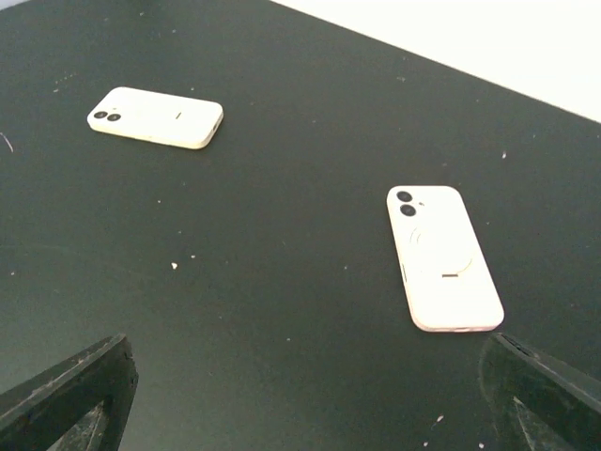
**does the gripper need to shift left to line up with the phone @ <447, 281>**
No.

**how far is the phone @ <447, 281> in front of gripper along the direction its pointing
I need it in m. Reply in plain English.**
Something like 0.193 m.

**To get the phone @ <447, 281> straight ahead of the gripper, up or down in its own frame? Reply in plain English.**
Move the gripper down.

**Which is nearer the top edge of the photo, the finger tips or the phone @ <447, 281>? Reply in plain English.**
The phone @ <447, 281> is closer to the top edge than the finger tips.

